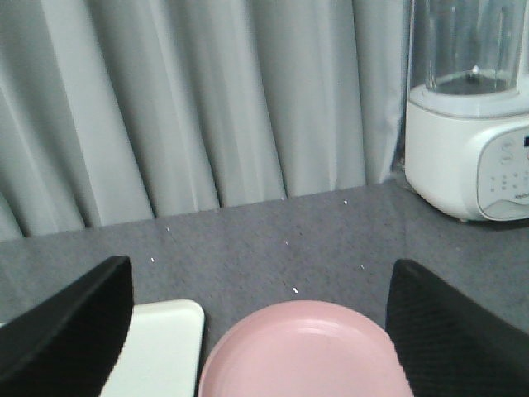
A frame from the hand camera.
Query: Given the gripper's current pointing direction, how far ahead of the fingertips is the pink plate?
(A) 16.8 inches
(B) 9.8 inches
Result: B
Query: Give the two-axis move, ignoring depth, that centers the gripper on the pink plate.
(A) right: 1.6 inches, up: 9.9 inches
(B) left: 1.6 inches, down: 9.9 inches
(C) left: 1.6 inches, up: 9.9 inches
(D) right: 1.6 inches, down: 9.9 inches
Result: D
